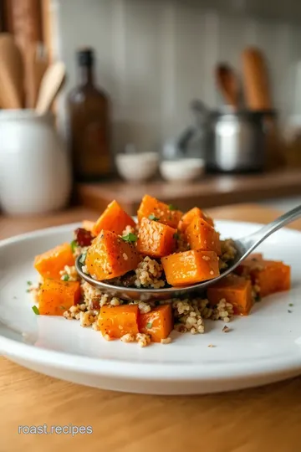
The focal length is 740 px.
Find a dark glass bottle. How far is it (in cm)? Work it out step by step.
Pixel: (89, 124)
Opposite edges: (86, 48), (93, 181)
Size in the image = sqrt((93 - 86)^2 + (181 - 48)^2) = 133 px
Real size ≈ 25.6 cm
Depth = focal length * real size / size in the image = 740 * 25.6 / 133 = 142.4 cm
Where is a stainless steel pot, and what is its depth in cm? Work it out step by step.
Pixel: (237, 141)
Opposite edges: (216, 170), (257, 111)
Size in the image = sqrt((257 - 216)^2 + (170 - 111)^2) = 72 px
Real size ≈ 15.0 cm
Depth = focal length * real size / size in the image = 740 * 15.0 / 72 = 154.2 cm
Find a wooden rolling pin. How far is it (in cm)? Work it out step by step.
Pixel: (256, 79)
Opposite edges: (251, 47), (260, 109)
Size in the image = sqrt((260 - 251)^2 + (109 - 47)^2) = 63 px
Real size ≈ 14.5 cm
Depth = focal length * real size / size in the image = 740 * 14.5 / 63 = 170.3 cm
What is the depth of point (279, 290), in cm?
88.5
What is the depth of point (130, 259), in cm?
83.9
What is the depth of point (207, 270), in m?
0.827
